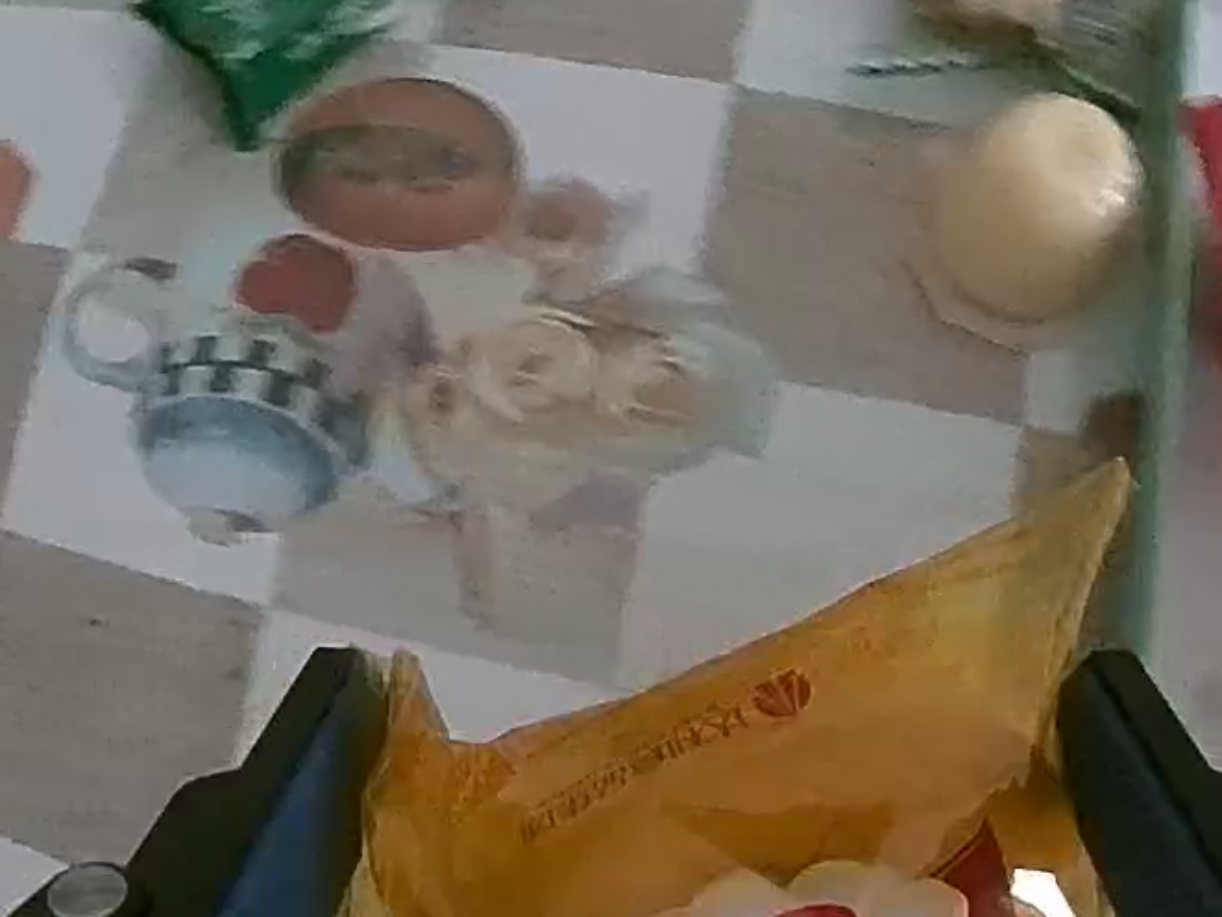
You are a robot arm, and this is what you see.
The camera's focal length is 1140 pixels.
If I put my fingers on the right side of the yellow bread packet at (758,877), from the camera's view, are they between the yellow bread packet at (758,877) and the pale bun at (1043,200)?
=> yes
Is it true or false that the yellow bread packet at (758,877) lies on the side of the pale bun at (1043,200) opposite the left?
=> false
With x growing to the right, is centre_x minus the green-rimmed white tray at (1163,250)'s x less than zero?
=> yes
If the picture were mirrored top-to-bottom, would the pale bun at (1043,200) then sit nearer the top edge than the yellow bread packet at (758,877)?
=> no
